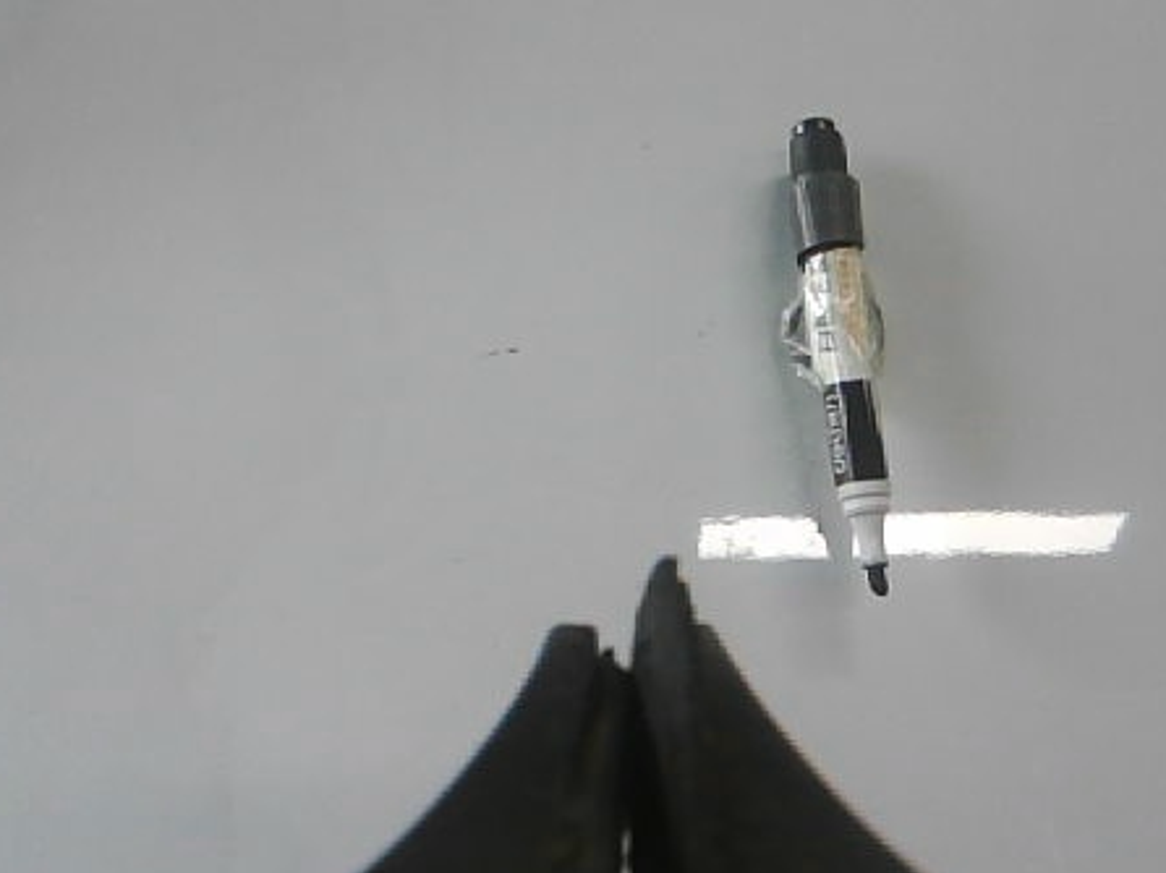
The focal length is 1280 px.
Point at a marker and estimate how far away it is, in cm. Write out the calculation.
Pixel: (835, 335)
Endpoints: (799, 123), (877, 595)
Size in the image = sqrt((877 - 799)^2 + (595 - 123)^2) = 478 px
True size: about 13.6 cm
Depth = focal length * true size / size in the image = 1280 * 13.6 / 478 = 36.4 cm
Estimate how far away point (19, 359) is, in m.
0.375
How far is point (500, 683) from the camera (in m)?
0.362
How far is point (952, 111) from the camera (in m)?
0.393
